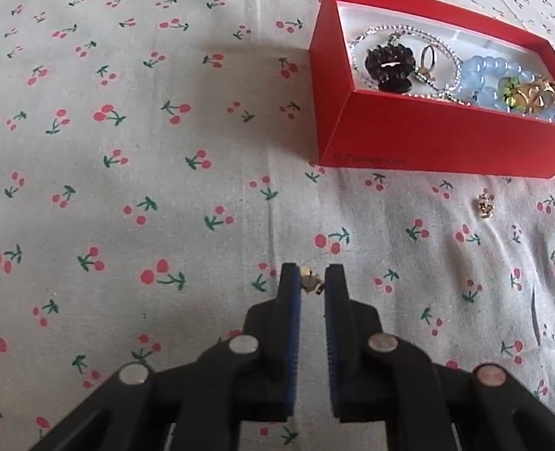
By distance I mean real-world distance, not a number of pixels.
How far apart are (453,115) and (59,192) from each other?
186mm

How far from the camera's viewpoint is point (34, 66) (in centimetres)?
16.6

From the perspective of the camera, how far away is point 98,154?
6.03 inches

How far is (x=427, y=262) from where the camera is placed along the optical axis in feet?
0.55

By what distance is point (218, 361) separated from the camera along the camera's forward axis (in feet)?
0.26

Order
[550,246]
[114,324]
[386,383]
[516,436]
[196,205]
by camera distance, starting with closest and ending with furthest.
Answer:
1. [516,436]
2. [386,383]
3. [114,324]
4. [196,205]
5. [550,246]

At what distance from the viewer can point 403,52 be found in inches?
5.61

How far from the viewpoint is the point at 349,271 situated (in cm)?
16.1

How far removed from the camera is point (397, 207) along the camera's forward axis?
0.576 ft

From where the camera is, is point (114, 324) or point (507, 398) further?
point (114, 324)

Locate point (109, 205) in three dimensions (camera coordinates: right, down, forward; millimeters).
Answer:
(-76, -7, 147)

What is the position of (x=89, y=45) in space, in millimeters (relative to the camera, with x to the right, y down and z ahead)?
(-119, -105, 175)

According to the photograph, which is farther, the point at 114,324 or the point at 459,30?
the point at 459,30

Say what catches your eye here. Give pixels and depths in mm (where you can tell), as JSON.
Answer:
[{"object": "red box", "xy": [441, 146], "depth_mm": 164}, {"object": "tiny gold earring", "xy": [309, 282]}, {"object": "cherry-print bedspread", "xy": [94, 66], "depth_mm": 171}]

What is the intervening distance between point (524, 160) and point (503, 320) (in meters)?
0.10

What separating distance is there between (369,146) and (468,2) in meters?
0.24

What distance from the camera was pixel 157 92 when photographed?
0.17m
